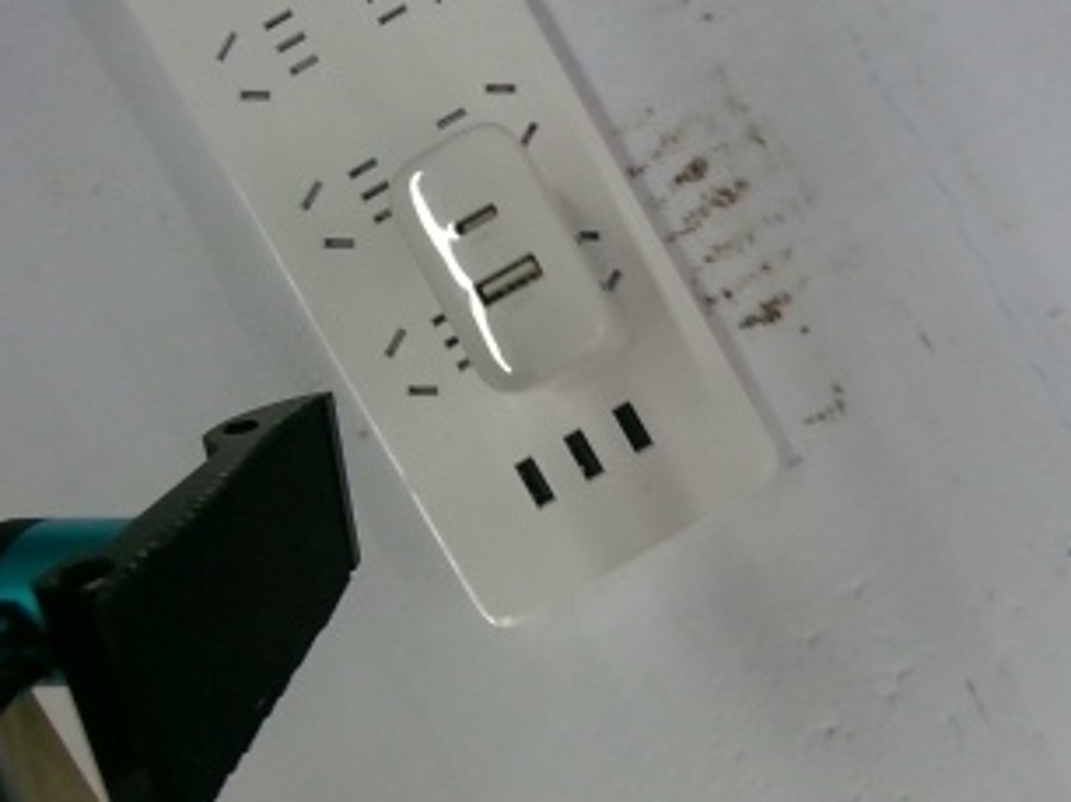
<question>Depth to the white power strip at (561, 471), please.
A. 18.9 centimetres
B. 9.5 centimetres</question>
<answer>A</answer>
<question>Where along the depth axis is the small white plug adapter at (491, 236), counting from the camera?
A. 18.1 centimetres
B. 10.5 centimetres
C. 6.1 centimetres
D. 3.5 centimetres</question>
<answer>A</answer>
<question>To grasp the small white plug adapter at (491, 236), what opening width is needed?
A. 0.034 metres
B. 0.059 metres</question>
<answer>A</answer>
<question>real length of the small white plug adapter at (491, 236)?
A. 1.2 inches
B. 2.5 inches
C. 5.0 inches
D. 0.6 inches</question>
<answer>B</answer>
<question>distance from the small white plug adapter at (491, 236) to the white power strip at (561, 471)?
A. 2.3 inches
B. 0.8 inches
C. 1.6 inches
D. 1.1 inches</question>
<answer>A</answer>
